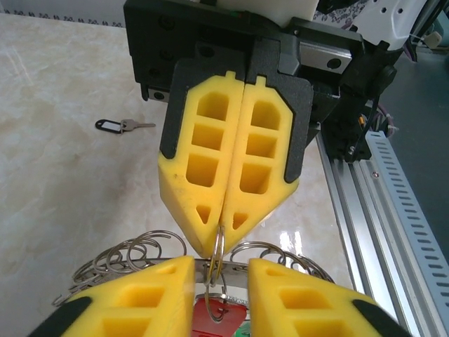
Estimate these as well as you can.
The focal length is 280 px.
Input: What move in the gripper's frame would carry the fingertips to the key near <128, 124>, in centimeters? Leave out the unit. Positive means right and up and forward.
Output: (-14.5, -5.1, 34.6)
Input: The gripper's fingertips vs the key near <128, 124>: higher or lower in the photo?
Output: Lower
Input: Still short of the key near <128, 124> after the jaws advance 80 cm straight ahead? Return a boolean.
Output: False
